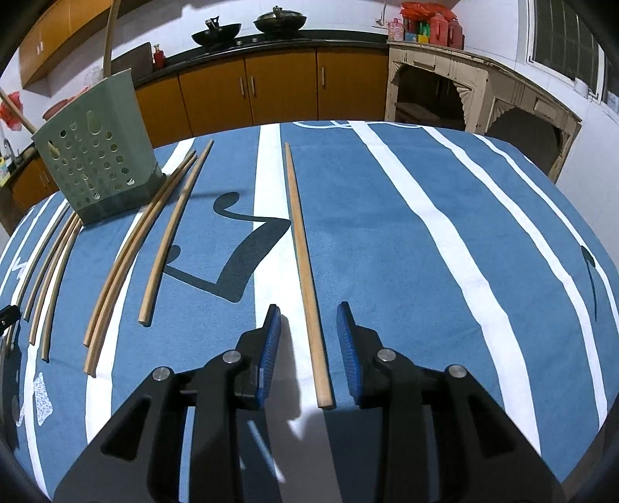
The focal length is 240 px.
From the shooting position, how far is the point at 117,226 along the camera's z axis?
191 millimetres

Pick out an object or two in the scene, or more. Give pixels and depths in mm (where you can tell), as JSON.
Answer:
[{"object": "cloth-covered table", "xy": [425, 231], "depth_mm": 171}, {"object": "pale wooden cabinet", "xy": [464, 89], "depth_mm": 518}, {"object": "holder", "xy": [96, 154]}]

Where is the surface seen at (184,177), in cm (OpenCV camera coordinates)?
(-14.2, -8.4, 23.8)

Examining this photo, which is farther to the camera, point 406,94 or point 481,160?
point 406,94

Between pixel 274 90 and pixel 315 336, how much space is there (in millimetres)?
1347

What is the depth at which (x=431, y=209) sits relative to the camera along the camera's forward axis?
0.19 meters

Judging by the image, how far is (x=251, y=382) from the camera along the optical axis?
6.6cm

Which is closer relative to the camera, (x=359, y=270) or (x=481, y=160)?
(x=359, y=270)

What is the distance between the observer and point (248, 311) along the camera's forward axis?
0.13 metres

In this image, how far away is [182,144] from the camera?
0.30m

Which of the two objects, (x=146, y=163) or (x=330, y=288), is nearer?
(x=330, y=288)

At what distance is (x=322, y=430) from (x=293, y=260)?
0.343 ft

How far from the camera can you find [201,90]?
99.2cm

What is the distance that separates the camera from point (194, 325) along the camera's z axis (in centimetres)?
12.6

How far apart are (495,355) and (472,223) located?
0.12 meters

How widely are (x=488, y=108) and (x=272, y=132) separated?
2.259 ft

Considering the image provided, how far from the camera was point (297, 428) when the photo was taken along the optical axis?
9.1 cm

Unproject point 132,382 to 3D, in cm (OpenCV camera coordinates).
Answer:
(-10.7, 8.0, 9.8)
